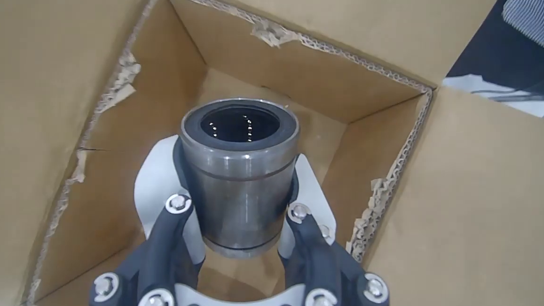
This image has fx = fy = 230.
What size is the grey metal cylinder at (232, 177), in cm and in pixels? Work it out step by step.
True span ~ 8.1 cm
Endpoints: (223, 253), (243, 98)
Span in pixels = sqrt((243 - 223)**2 + (253 - 98)**2) = 156 px
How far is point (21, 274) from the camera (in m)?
0.157
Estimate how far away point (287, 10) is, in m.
0.157
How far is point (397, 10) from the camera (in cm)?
14.2
